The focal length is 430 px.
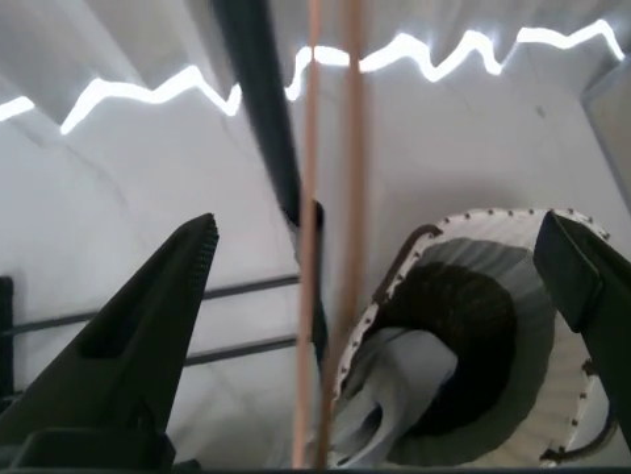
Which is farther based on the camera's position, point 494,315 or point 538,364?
point 494,315

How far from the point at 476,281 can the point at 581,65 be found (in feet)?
2.611

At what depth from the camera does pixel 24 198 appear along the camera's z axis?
109.5cm

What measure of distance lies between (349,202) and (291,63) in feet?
1.234

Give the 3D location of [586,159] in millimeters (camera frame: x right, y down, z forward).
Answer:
(753, -214, 1115)

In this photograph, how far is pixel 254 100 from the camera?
0.573 feet

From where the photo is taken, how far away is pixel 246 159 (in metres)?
1.117

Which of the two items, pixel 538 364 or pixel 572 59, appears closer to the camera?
pixel 538 364

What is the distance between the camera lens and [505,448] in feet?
2.051

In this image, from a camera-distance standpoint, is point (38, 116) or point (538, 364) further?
point (38, 116)

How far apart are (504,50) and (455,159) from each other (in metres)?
0.365

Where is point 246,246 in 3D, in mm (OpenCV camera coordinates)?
(-169, 24, 1064)

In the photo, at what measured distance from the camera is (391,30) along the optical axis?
41.71 inches

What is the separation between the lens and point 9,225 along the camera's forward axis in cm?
107.9

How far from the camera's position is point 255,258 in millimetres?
1057

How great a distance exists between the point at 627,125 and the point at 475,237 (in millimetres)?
681

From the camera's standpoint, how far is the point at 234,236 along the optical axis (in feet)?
3.514

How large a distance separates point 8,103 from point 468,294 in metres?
1.224

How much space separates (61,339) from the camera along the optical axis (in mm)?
1012

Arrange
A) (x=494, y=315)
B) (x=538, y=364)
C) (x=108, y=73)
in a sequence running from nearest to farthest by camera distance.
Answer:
(x=538, y=364), (x=494, y=315), (x=108, y=73)

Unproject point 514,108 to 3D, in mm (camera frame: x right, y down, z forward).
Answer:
(562, -362, 1153)

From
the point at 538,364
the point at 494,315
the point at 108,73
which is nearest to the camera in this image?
the point at 538,364

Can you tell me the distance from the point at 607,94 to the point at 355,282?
0.861m
